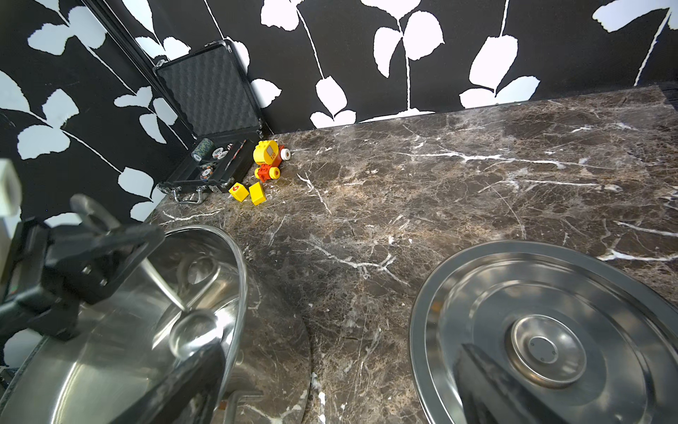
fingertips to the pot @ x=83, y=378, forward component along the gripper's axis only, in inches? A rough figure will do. Still 4 inches.
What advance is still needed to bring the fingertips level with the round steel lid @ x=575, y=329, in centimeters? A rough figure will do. 10 centimeters in the pointing direction.
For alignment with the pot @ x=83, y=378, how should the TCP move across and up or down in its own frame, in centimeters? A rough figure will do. In the tool frame, pointing the fingers straight at the pot @ x=83, y=378 calls for a shift of 28 centimeters to the left and 17 centimeters down.
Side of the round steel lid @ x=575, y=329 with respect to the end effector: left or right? Should be right.
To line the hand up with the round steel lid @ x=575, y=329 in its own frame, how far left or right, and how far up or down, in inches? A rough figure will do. The gripper should go 9 inches to the right and 4 inches down.
